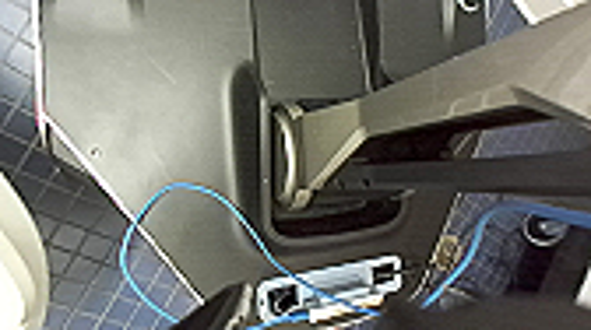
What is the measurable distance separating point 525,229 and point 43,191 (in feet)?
4.553

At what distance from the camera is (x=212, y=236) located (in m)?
0.376

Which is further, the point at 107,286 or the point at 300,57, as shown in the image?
the point at 107,286

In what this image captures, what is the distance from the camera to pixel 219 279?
1.251ft

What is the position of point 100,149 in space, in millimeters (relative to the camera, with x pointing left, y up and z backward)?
(204, 27, -335)

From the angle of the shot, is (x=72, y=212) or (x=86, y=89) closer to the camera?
(x=86, y=89)

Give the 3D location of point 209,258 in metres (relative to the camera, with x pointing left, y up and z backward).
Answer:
(0.098, -0.101, -0.376)

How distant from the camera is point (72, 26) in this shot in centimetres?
32.7

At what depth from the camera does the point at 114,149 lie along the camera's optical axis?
1.115ft

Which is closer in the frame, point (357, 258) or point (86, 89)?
point (86, 89)

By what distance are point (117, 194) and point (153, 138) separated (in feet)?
0.235

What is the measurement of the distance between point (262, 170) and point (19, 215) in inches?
8.57

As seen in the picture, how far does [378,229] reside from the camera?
0.428 m

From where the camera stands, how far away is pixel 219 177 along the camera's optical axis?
378 mm

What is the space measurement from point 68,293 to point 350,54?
2.254 ft

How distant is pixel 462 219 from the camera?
996 mm

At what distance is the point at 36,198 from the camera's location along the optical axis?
1.906 feet
